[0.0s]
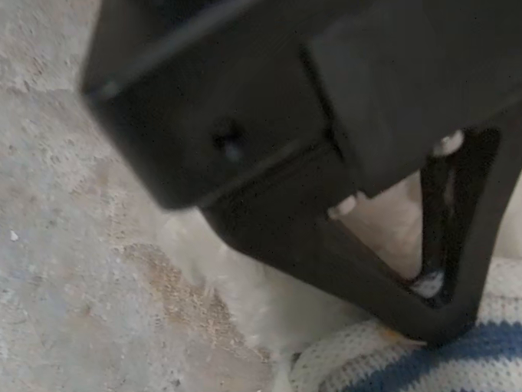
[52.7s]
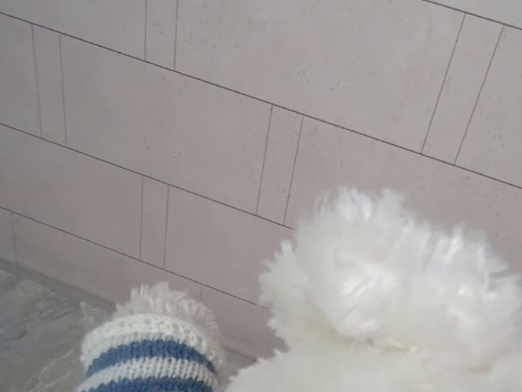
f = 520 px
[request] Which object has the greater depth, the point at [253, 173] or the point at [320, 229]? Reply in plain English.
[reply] Probably the point at [253, 173].
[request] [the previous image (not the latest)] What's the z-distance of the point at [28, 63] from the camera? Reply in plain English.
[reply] That's 8.3 in.
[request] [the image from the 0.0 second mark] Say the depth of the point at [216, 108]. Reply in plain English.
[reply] It's about 1.9 in away.
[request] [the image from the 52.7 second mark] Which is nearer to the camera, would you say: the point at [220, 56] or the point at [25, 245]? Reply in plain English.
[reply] Should be the point at [220, 56].
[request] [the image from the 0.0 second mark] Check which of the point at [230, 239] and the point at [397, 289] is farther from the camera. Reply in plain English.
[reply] I think the point at [397, 289].
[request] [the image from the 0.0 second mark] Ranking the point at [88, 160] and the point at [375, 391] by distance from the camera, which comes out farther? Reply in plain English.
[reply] Probably the point at [88, 160].
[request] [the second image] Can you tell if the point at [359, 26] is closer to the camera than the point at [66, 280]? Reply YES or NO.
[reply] YES
